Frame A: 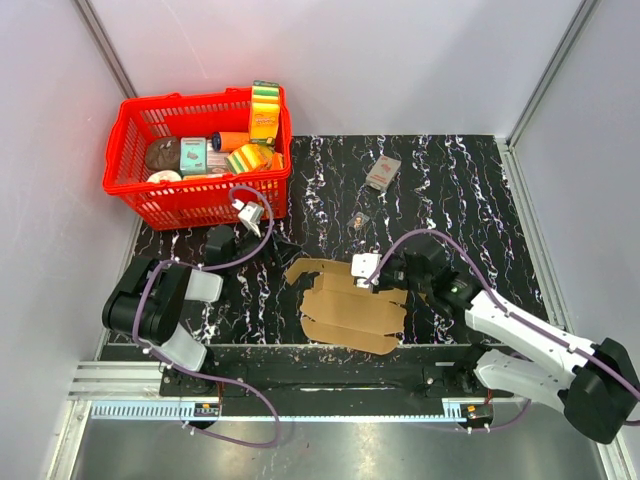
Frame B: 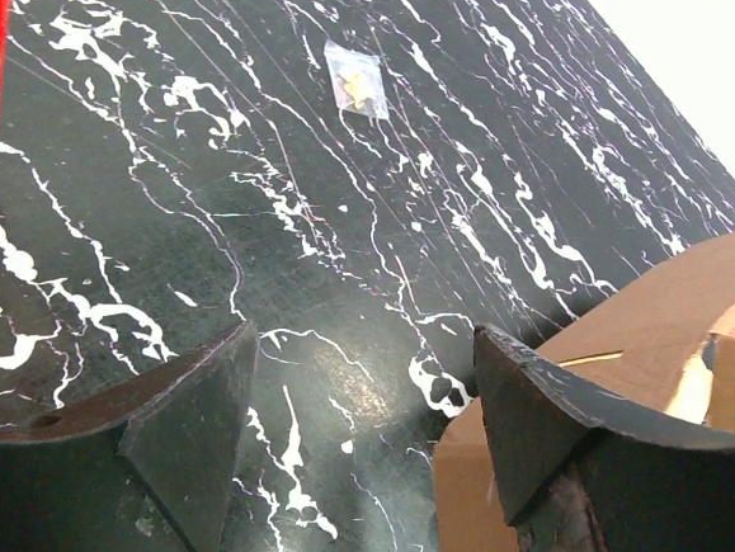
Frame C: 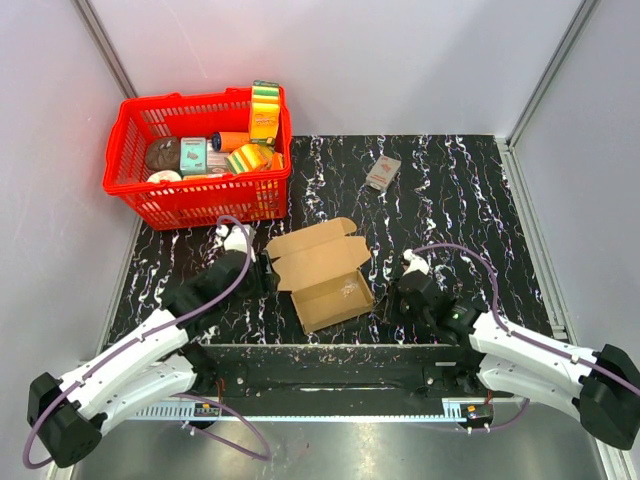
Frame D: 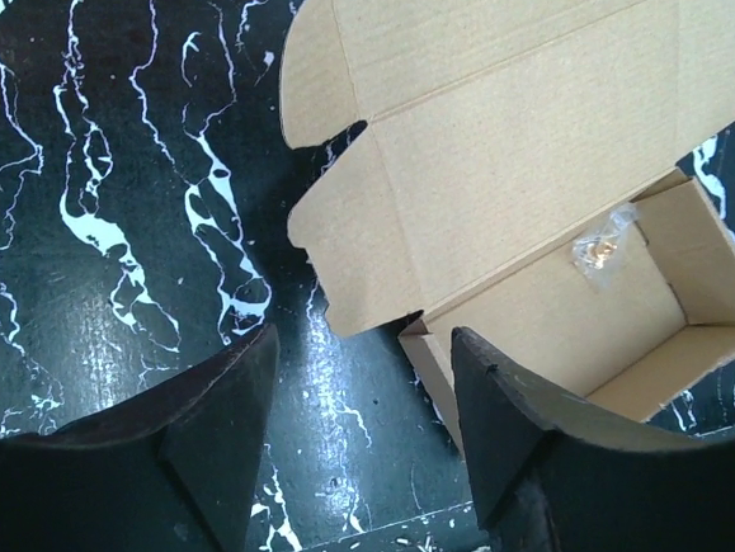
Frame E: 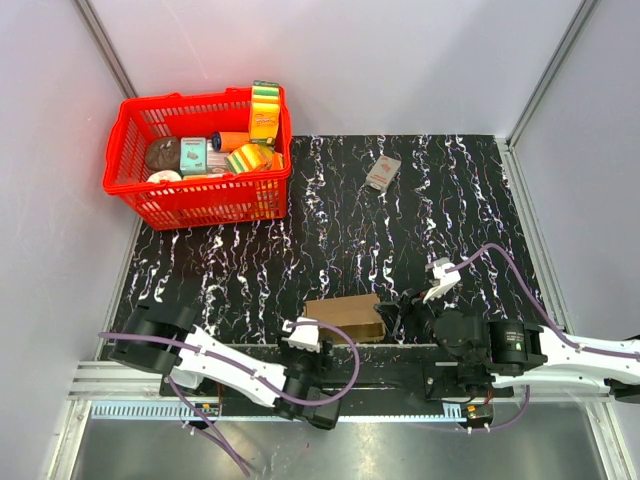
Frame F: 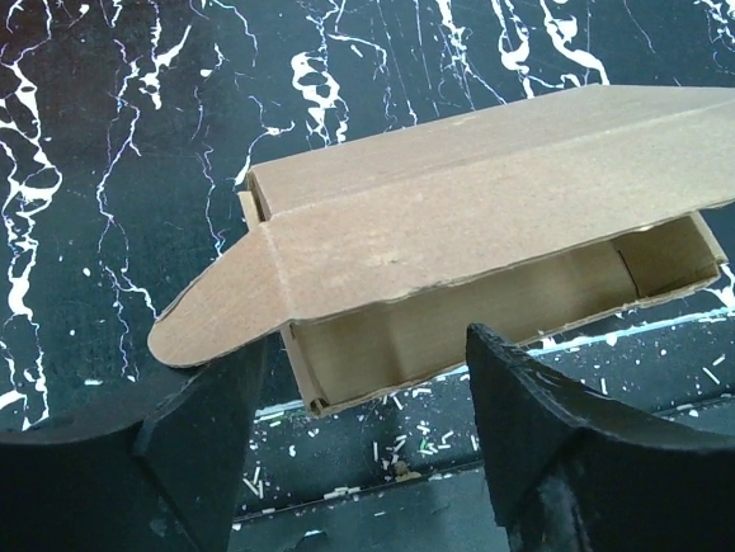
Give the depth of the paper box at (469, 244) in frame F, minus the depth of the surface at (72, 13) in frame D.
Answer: -127 mm
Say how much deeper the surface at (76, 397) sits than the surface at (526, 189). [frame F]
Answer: 97 mm
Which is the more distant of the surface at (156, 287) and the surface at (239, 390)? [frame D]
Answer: The surface at (156, 287)
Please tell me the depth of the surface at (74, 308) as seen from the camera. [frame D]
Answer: 229 mm
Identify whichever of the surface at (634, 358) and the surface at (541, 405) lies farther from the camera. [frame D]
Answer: The surface at (634, 358)
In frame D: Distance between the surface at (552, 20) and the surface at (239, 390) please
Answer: 191 mm
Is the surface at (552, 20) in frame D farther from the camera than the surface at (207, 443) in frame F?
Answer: Yes
